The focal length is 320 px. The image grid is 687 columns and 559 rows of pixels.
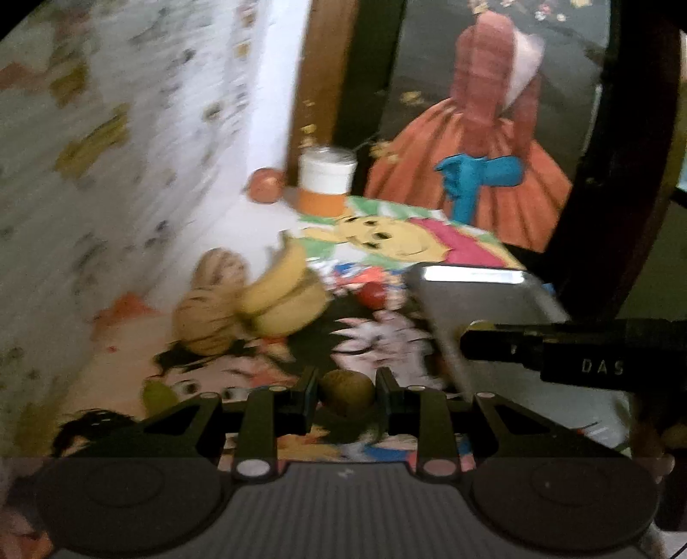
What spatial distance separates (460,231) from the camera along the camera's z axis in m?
0.568

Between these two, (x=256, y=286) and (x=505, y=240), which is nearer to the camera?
(x=256, y=286)

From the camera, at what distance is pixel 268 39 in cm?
40.5

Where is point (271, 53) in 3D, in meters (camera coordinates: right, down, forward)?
(-0.131, -0.427, 0.423)

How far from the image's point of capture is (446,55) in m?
0.575

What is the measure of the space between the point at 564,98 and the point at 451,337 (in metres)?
0.835

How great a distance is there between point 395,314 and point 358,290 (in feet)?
0.147

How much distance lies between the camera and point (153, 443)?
6.1 centimetres

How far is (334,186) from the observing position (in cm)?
46.6

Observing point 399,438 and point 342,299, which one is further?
point 342,299

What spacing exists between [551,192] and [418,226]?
0.566 metres

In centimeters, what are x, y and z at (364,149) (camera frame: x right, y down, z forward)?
(4.4, -36.8, 73.0)

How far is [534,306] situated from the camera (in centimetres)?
36.8

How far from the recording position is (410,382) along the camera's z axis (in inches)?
9.79

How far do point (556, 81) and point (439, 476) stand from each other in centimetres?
97.8

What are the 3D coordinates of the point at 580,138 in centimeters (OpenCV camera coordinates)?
(68.3, -46.5, 65.4)

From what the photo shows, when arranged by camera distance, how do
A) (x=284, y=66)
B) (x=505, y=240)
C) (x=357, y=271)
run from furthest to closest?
(x=505, y=240) → (x=284, y=66) → (x=357, y=271)

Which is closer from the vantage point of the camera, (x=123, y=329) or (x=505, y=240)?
(x=123, y=329)

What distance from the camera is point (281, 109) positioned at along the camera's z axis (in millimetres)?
488

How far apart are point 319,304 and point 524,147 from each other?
77.1 cm

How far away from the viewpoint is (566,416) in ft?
0.754

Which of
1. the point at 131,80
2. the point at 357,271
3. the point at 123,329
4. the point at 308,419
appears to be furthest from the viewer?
the point at 357,271

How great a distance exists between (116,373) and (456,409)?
227 mm
